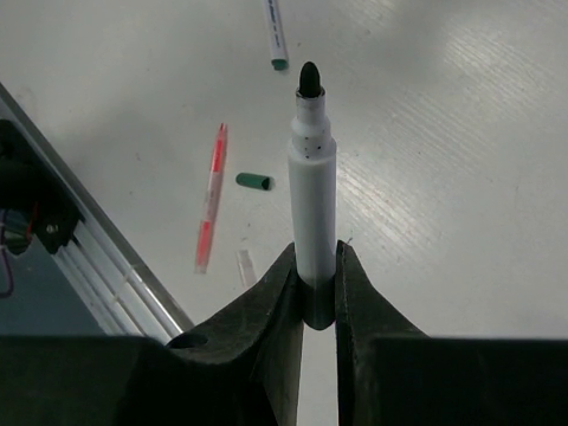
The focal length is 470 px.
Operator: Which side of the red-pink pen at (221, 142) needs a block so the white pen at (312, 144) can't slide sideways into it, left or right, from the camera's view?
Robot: Right.
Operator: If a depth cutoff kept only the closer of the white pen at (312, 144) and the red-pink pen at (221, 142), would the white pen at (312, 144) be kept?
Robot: Yes.
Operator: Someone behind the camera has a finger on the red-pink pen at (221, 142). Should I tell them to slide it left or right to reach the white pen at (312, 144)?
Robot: Right.
